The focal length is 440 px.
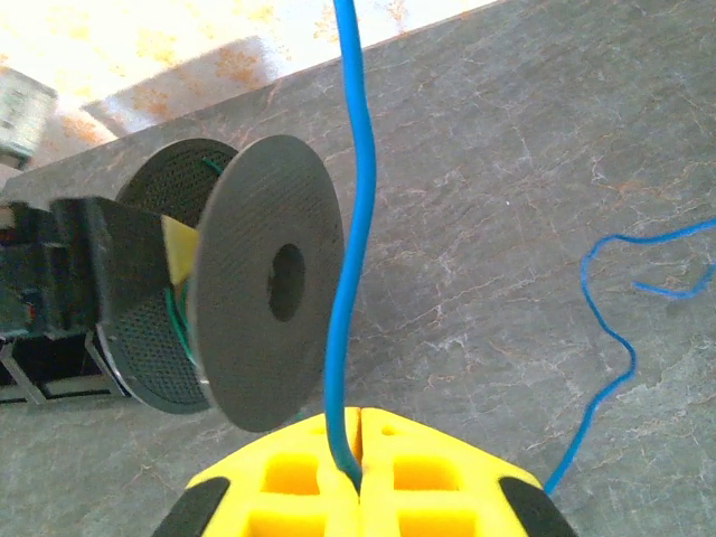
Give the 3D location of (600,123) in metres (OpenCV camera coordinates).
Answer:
(0.205, -0.122, 0.374)

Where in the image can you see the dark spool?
(263, 285)

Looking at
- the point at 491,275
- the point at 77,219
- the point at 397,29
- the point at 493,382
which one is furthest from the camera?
the point at 397,29

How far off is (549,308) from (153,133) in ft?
1.924

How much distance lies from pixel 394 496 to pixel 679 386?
11.86 inches

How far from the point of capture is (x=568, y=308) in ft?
1.065

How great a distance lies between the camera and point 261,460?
0.227 feet

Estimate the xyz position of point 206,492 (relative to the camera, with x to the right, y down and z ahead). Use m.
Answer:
(-0.022, 0.032, 0.060)

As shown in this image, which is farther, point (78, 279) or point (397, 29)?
point (397, 29)

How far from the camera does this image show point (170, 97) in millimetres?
603

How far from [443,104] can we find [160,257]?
334 mm

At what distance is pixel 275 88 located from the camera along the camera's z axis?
1.859 ft

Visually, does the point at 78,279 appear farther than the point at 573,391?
No

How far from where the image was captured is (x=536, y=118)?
1.315 ft

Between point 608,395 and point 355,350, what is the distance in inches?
7.56

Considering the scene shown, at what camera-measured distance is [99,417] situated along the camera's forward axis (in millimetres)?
457

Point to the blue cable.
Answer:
[356,224]

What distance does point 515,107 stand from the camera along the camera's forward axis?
0.413m

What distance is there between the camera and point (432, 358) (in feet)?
1.144
